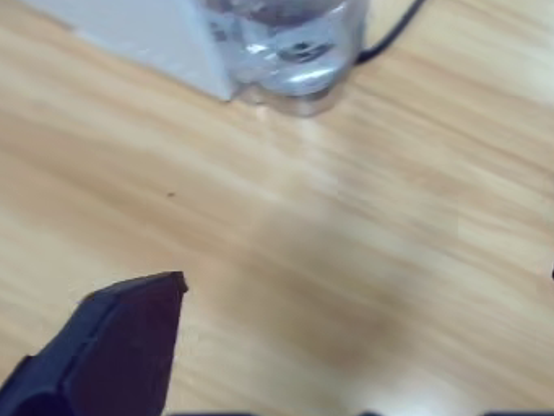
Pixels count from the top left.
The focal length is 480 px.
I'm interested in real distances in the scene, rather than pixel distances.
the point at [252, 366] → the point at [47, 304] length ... 5 inches.
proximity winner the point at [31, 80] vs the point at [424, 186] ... The point at [424, 186].
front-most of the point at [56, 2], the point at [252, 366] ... The point at [252, 366].
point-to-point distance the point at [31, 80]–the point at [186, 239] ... 6 inches.
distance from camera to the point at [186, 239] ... 13 inches.
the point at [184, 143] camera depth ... 14 inches.
